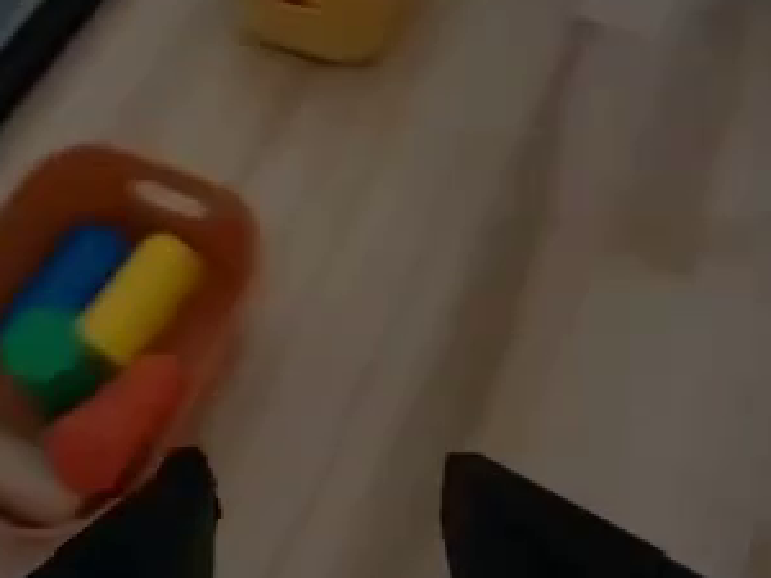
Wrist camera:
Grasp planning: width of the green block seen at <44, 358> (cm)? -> Best guess: 2.7 centimetres.
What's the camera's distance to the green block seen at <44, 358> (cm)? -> About 29.0 centimetres from the camera.
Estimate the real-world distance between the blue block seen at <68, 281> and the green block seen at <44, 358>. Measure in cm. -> Close to 6.2 centimetres.
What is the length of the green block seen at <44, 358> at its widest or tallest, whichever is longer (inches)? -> I make the green block seen at <44, 358> about 1.5 inches.
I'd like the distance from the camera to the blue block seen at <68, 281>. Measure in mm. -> Roughly 344 millimetres from the viewpoint.
